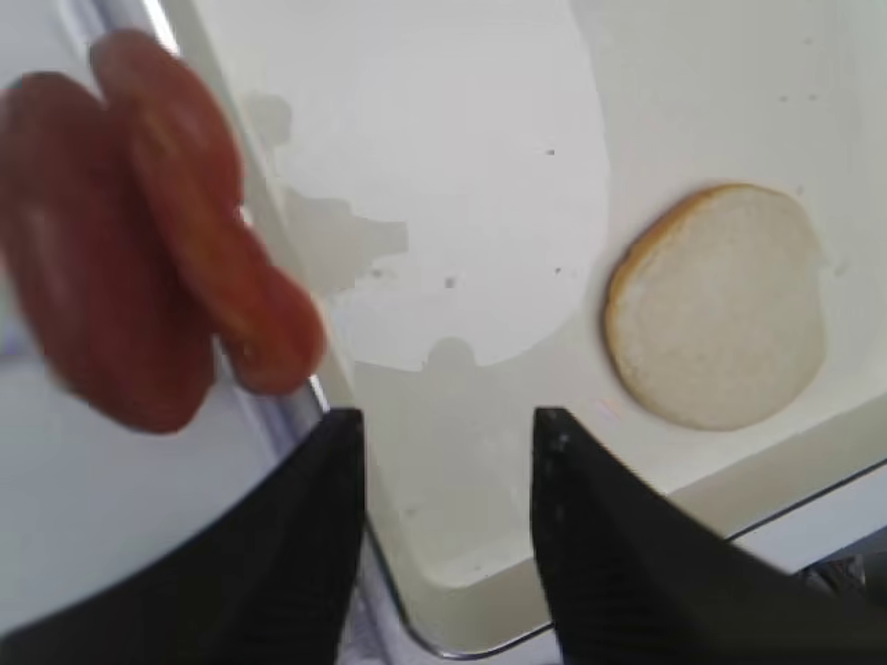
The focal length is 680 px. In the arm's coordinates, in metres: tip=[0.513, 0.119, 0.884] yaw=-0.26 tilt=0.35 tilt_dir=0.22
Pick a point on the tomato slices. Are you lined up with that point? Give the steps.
Tomato slices: pixel (140, 250)
Where the gripper would land: (345, 323)
Gap right in the picture ≈ -0.052 m
Gap up in the picture ≈ 0.033 m
Picture right, in the arm's axes = (cos(yaw), sin(yaw)) = (cos(-0.26), sin(-0.26)) = (0.966, -0.257)
Picture up, in the arm's axes = (-sin(yaw), cos(yaw)) = (0.257, 0.966)
Move = gap right · picture right + gap up · picture up = -0.052 · (0.966, -0.257) + 0.033 · (0.257, 0.966) = (-0.042, 0.045) m
New position = tip + move = (0.513, 0.119) + (-0.042, 0.045) = (0.471, 0.164) m
Distance to move = √((-0.042)² + 0.045²) = 0.062 m
Lined up (within 0.02 m)? 0.062 ≥ 0.02, so no
